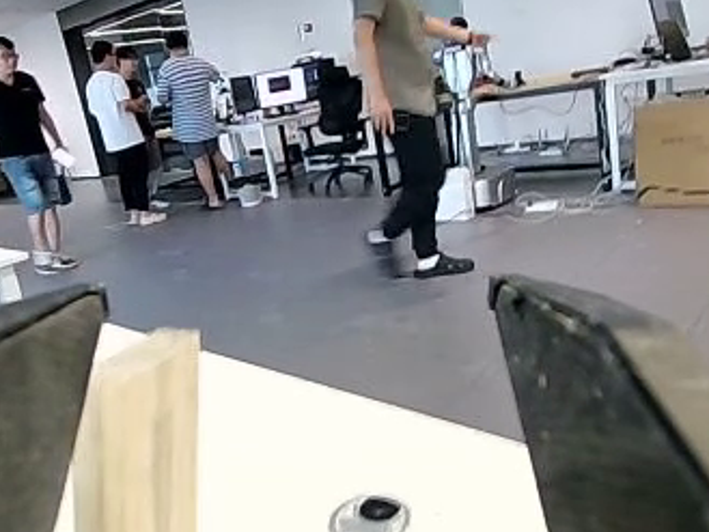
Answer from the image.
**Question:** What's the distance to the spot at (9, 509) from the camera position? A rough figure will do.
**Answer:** Roughly 70 millimetres

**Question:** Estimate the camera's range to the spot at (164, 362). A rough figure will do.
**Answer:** Roughly 175 millimetres

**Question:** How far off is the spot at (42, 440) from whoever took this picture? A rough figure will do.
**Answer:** Roughly 78 millimetres

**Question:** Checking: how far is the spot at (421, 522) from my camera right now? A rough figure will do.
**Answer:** Roughly 433 millimetres

